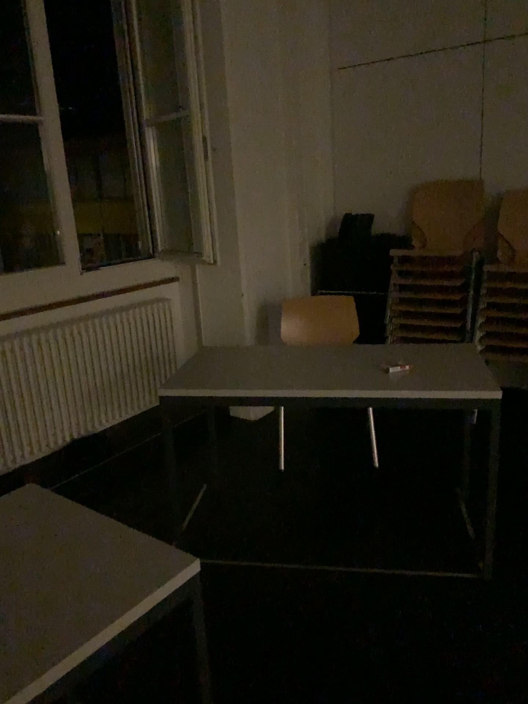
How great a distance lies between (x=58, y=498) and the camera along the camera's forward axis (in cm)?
141

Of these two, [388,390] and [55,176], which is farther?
[55,176]

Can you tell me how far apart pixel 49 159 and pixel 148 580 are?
247 centimetres

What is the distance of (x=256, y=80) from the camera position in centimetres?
343

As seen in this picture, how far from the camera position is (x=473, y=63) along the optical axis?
343 cm

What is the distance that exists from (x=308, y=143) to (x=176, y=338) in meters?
1.60

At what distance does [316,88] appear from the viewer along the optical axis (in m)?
3.90

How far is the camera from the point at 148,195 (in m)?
3.52

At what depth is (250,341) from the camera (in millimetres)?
3713

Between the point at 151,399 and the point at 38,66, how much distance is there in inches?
73.7

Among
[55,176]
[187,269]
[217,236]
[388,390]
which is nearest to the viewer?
[388,390]

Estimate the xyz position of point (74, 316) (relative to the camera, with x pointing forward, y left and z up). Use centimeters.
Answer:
(299, 97, 14)

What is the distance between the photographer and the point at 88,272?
10.7 ft

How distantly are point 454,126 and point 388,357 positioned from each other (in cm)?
198

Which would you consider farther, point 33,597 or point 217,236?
point 217,236

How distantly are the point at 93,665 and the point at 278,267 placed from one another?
302 centimetres

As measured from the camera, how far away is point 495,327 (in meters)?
3.19

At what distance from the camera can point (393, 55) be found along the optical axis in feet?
12.1

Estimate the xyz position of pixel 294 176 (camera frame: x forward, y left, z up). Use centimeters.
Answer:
(390, -21, 112)

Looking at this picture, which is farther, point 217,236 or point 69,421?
point 217,236

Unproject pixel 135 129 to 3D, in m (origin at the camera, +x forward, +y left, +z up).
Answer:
(3.40, 0.75, 1.25)

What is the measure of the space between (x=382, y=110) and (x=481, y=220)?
3.18ft

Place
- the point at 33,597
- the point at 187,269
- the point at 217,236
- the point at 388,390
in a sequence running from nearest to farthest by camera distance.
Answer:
the point at 33,597, the point at 388,390, the point at 217,236, the point at 187,269
